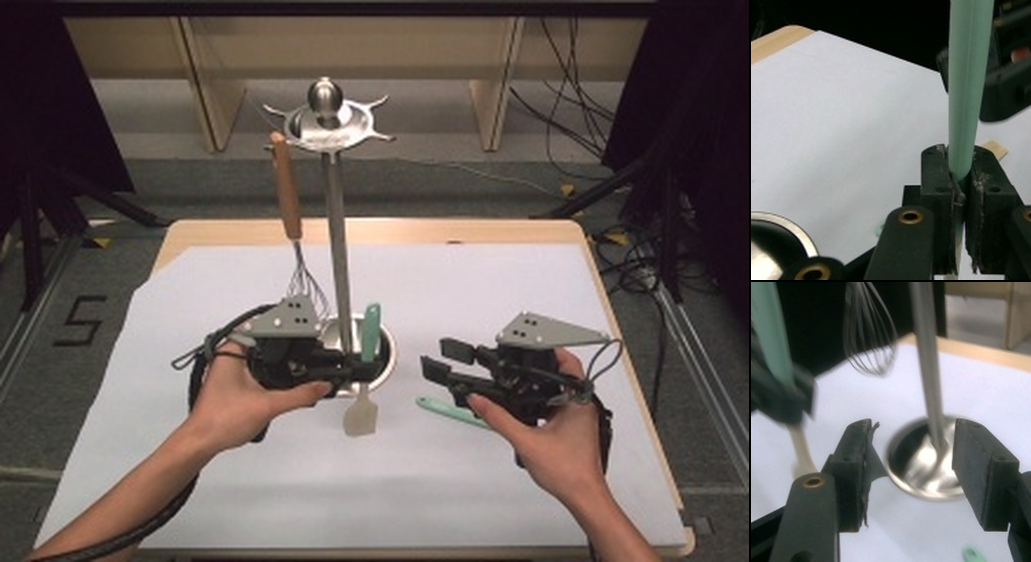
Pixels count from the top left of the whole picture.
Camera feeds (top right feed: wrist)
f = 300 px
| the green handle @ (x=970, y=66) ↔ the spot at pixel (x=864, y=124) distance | 35 cm |
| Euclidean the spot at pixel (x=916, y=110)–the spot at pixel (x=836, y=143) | 13 cm |
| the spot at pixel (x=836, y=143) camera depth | 38 cm |
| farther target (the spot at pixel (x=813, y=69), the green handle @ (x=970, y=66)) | the spot at pixel (x=813, y=69) |
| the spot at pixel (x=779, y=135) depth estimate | 38 cm |
